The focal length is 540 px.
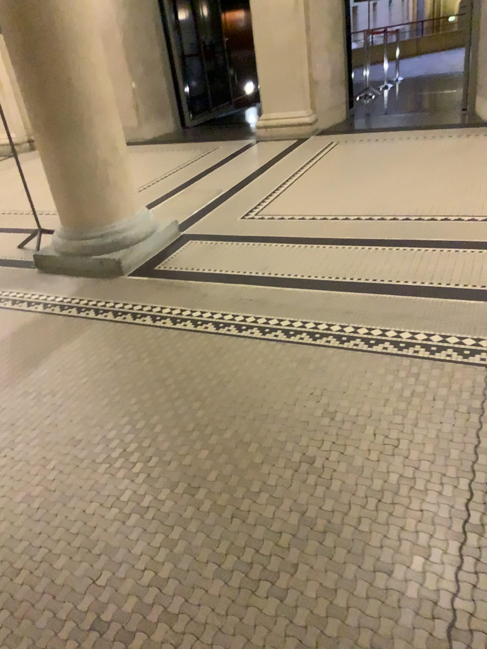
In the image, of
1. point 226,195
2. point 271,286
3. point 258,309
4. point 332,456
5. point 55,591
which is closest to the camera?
point 55,591

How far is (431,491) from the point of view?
5.22 ft

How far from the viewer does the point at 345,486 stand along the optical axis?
1.66 m

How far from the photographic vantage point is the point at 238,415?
2021 mm

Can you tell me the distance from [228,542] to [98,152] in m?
2.50

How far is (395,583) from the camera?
1361mm

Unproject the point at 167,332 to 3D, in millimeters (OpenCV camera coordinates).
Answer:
(-370, 72, 2672)

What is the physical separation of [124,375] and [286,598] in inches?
49.8

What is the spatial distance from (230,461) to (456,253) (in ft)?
6.20

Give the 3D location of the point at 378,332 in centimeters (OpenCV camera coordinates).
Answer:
(60, 7, 241)

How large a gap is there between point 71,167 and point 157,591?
2616 mm

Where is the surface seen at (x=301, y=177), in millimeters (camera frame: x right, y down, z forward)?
(518, -1220, 4715)

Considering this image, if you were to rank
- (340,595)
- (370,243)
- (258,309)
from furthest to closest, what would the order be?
(370,243)
(258,309)
(340,595)

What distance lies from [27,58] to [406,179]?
2813mm

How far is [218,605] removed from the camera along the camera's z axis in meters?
1.37

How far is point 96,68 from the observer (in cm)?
309

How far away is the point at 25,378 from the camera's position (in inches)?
96.9

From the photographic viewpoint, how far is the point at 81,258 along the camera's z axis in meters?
3.50

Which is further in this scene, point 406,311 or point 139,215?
point 139,215

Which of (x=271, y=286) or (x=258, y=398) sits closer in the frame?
(x=258, y=398)

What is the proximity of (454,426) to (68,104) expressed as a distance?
2.67 m

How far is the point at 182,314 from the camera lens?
110 inches

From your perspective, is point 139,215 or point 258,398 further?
point 139,215
